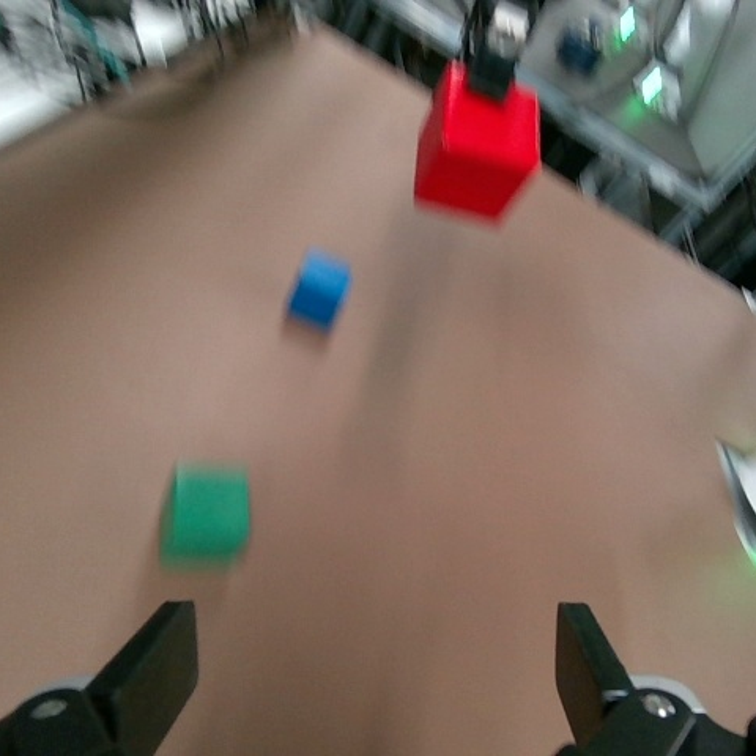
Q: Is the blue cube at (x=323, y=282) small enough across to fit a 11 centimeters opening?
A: yes
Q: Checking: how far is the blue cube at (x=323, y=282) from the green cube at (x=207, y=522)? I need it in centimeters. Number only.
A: 27.0
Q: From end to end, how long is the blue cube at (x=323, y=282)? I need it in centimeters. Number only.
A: 7.1
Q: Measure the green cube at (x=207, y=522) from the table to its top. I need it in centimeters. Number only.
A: 5.0
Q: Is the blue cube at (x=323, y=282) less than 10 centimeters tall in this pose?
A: yes
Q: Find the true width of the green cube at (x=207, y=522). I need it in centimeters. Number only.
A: 5.5
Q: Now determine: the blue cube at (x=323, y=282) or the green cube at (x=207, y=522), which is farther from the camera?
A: blue cube
